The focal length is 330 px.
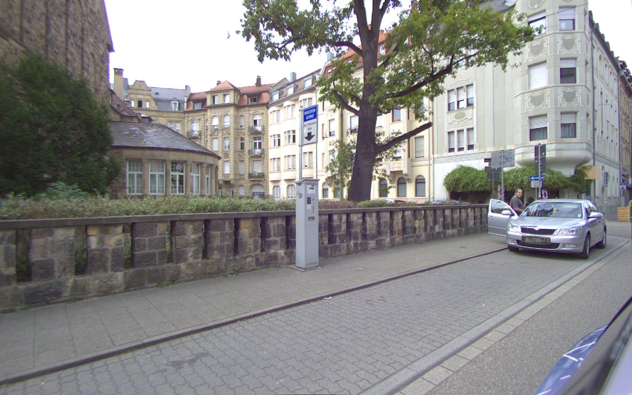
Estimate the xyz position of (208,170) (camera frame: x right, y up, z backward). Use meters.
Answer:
(-8.84, 1.93, -27.89)

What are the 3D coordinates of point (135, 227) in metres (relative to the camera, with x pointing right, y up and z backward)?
(-2.75, -0.52, -5.09)

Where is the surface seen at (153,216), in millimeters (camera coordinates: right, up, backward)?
(-2506, -347, -5169)

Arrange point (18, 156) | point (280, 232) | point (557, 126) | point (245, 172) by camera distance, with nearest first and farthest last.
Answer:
1. point (280, 232)
2. point (18, 156)
3. point (557, 126)
4. point (245, 172)

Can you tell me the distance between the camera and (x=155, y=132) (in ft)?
85.6

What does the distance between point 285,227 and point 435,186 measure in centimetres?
2709

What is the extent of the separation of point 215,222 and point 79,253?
2052 mm

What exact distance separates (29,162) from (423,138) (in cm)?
2931

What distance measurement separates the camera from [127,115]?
101ft

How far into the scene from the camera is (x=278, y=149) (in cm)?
4918

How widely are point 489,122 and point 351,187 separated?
17.3 m

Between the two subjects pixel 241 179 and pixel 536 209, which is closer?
pixel 536 209

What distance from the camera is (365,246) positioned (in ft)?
27.7

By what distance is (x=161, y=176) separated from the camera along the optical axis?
80.8 feet

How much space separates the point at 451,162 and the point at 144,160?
25075 millimetres

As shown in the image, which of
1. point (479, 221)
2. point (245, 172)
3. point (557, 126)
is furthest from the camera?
point (245, 172)

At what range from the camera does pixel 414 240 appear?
991 cm

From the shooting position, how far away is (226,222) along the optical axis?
19.7 ft

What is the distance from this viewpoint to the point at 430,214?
415 inches

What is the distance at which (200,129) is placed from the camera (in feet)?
183

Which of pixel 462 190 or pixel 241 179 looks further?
pixel 241 179

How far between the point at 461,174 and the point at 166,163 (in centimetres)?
2344

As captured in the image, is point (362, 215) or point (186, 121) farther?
point (186, 121)
